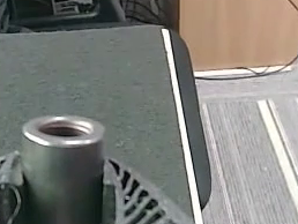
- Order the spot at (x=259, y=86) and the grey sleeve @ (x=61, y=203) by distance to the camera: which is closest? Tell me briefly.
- the grey sleeve @ (x=61, y=203)
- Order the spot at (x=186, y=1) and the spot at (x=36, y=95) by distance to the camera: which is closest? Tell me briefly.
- the spot at (x=36, y=95)
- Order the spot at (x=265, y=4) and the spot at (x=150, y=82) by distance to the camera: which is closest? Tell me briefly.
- the spot at (x=150, y=82)
